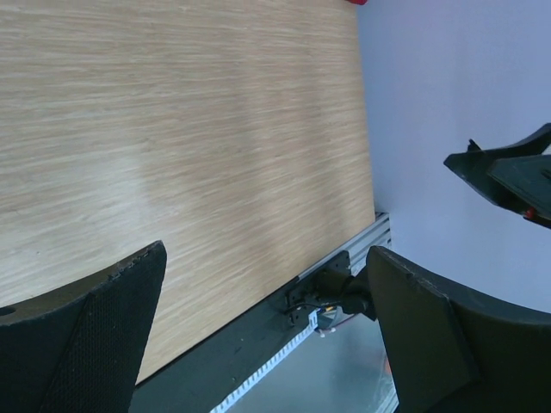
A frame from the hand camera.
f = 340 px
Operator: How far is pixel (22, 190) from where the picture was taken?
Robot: About 316 millimeters.
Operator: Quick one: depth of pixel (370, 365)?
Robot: About 842 millimeters.
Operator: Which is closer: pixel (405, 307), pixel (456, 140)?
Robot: Pixel (405, 307).
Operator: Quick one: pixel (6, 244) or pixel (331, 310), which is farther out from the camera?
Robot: Pixel (331, 310).
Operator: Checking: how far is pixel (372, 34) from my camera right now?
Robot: About 735 millimeters.
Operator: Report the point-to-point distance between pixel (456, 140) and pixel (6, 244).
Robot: About 755 millimeters.
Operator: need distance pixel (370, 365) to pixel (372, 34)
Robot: About 782 millimeters.
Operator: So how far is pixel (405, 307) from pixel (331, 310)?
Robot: About 614 millimeters.
